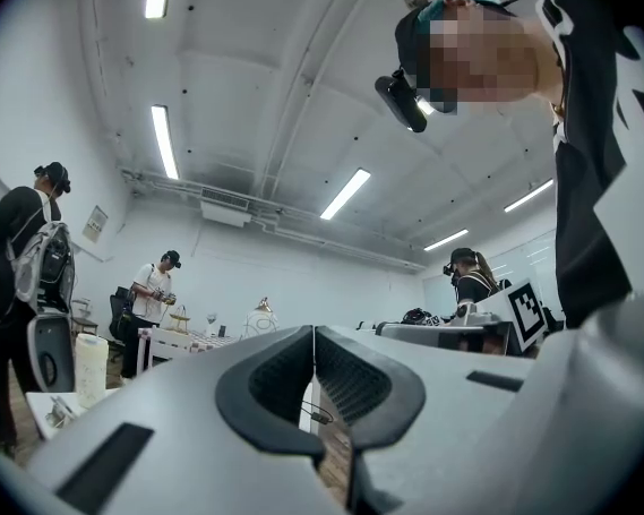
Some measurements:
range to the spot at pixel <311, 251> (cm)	417
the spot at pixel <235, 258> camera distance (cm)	332
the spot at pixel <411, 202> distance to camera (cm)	384
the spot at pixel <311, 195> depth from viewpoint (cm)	364
